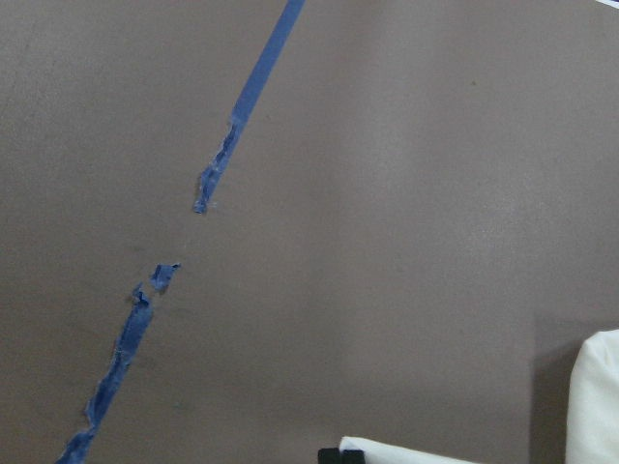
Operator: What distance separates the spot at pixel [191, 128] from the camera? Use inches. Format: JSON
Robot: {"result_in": 9.5}
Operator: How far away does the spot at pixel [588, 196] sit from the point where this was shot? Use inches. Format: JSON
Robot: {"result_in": 10.1}
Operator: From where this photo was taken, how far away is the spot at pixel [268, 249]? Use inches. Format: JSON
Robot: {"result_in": 8.7}
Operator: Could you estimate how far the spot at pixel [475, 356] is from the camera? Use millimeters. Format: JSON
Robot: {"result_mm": 214}
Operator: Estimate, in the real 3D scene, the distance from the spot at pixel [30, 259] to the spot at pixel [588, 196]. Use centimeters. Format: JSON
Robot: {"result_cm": 29.4}
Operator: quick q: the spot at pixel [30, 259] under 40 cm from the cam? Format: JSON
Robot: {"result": true}
